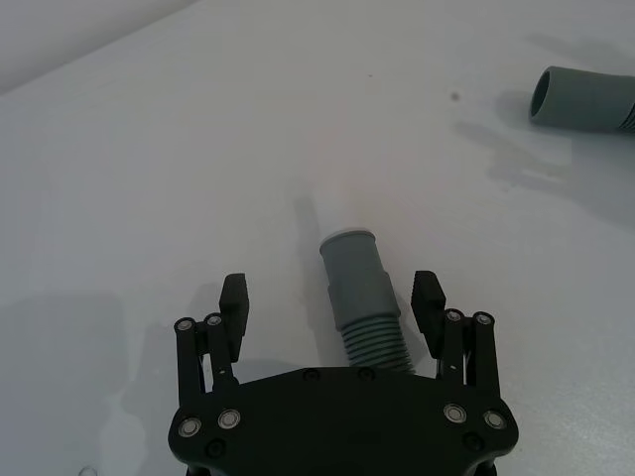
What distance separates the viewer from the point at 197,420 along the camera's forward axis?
0.097 m

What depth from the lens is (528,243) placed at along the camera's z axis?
0.622ft

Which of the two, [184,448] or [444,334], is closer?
[184,448]

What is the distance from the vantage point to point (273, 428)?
3.74 inches

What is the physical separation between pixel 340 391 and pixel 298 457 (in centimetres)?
2.1

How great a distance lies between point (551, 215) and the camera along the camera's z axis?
19.6 cm

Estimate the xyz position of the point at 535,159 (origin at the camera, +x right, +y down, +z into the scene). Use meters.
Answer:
(0.119, -0.044, 0.212)

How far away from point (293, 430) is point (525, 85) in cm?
24.1

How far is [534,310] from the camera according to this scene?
0.176 m

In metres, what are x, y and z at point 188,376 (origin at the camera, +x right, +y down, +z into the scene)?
(-0.041, 0.043, 0.123)

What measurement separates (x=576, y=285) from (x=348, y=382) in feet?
0.449

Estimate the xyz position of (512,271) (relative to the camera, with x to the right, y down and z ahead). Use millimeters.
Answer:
(93, 15, 183)

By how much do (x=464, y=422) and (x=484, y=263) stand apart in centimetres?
10.5

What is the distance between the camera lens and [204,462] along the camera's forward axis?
87 mm

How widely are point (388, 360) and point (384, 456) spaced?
0.064 m

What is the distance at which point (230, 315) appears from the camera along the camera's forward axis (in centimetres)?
14.7

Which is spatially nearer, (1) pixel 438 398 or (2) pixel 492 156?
(1) pixel 438 398

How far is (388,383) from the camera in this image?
0.348 feet

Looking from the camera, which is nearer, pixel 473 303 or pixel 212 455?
pixel 212 455

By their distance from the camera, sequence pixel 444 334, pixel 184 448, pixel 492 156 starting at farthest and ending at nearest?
pixel 492 156 → pixel 444 334 → pixel 184 448

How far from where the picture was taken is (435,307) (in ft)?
0.484

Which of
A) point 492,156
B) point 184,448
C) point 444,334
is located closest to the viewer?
point 184,448

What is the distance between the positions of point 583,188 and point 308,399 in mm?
188
